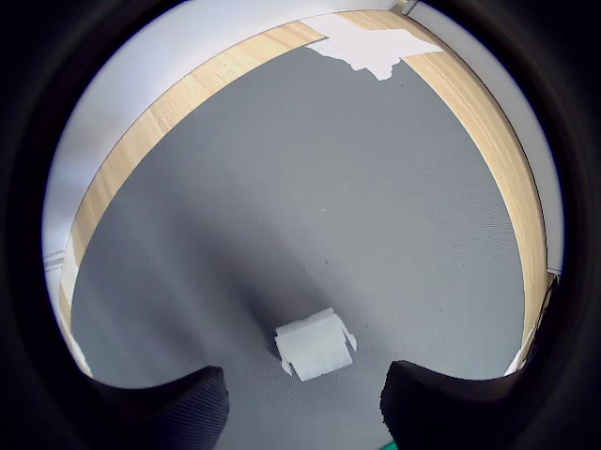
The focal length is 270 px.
Question: Tell me the distance from the viewpoint to the surface at column 368, row 382. (Unit: inches) Round it.
Answer: 4 inches

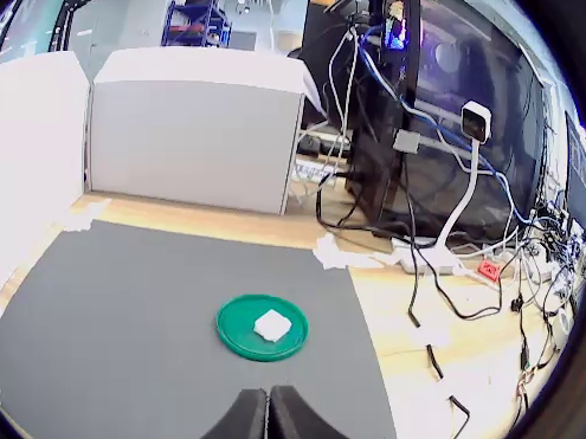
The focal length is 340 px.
Question: Tell me the distance from the viewpoint to the surface at column 290, row 18. (Unit: inches) Round it.
Answer: 160 inches

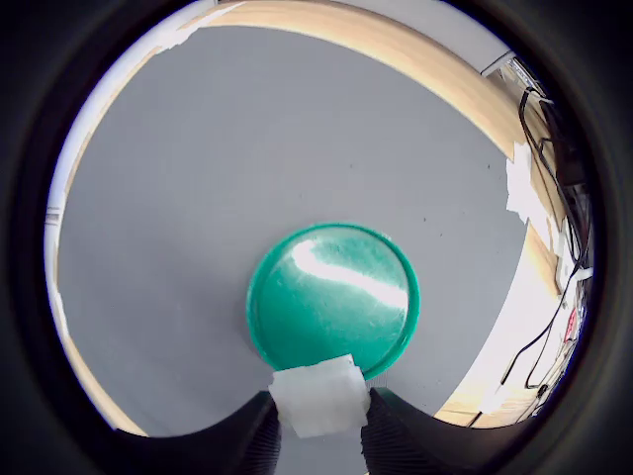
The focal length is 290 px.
Question: Tell me the distance from the viewpoint to the surface at column 140, row 180. (Unit: inches) Round it.
Answer: 5 inches

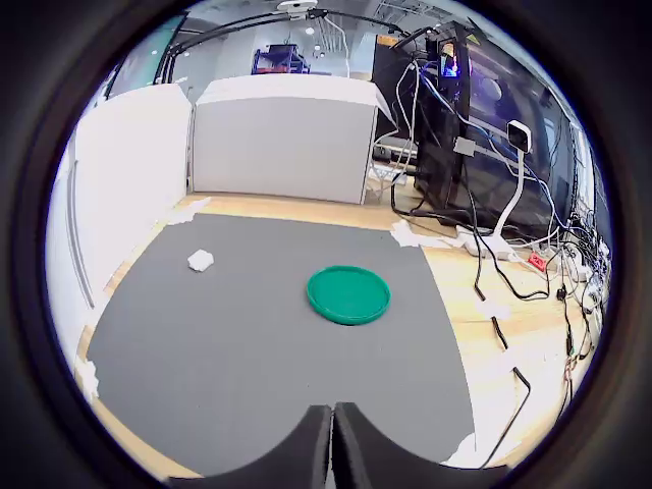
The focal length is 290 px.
Question: Tell me the distance from the viewpoint to the surface at column 170, row 322. (Unit: inches) Round it.
Answer: 9 inches

